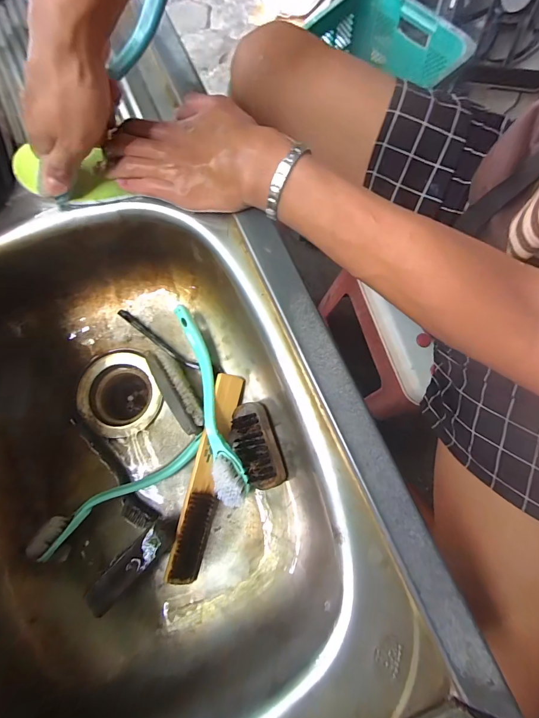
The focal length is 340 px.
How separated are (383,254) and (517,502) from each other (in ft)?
0.951

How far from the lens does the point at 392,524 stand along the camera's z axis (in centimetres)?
26.0

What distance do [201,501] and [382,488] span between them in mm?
201

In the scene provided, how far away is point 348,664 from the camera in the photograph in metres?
0.237

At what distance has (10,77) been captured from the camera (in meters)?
0.385

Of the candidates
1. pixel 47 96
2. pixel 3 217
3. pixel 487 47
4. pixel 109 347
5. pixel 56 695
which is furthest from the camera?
pixel 487 47

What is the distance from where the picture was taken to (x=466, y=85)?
42.98 inches

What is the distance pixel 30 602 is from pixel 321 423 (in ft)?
1.156

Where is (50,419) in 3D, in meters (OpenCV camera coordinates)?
(-0.279, 0.076, 0.422)

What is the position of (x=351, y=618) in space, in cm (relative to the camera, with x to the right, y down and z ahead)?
(6.0, 19.1, 24.7)

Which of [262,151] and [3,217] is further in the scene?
[3,217]

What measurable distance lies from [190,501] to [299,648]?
165 millimetres

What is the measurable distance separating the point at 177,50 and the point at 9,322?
36.0cm

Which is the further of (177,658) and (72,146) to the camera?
(177,658)

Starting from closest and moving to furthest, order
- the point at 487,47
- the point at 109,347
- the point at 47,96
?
the point at 47,96 < the point at 109,347 < the point at 487,47

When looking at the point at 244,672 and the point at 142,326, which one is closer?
the point at 244,672

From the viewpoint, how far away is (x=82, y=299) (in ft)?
1.406

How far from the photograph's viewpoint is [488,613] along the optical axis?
0.330 m

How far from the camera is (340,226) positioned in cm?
26.2

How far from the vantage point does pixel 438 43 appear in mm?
826

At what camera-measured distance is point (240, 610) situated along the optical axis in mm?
351

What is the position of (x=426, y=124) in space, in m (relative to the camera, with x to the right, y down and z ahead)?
(0.168, -0.251, 0.362)

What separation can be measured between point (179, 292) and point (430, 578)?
39.1 centimetres
